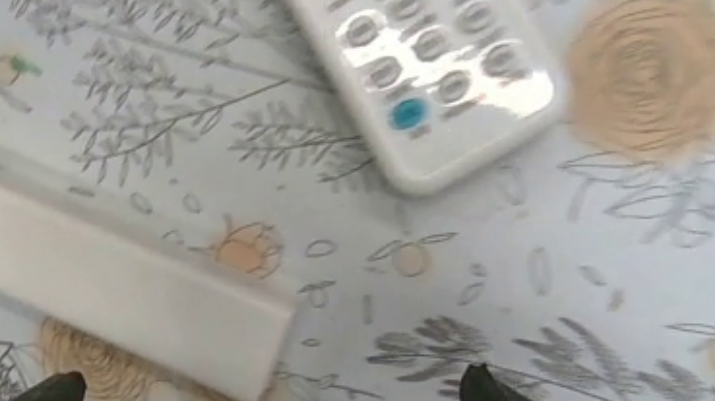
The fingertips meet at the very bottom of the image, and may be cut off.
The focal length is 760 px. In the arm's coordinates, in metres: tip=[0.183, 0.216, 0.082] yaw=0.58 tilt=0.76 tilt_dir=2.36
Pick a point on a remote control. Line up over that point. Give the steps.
Remote control: at (404, 16)
Going straight down, the gripper lands at: (322, 329)
Gap right in the image ≈ 0.022 m
Gap up in the image ≈ 0.081 m
Image right, in the arm's axes = (cos(yaw), sin(yaw)) = (cos(0.58), sin(0.58)) = (0.836, 0.548)
Image up, in the arm's axes = (-sin(yaw), cos(yaw)) = (-0.548, 0.836)
Move = gap right × image right + gap up × image up = 0.022 × (0.836, 0.548) + 0.081 × (-0.548, 0.836) = (-0.026, 0.080) m
Goal = tip + move = (0.183, 0.216) + (-0.026, 0.080) = (0.157, 0.296) m
Distance to move = √((-0.026)² + 0.080²) = 0.084 m
Lined up before moving (within 0.02 m)? 0.084 ≥ 0.02, so no
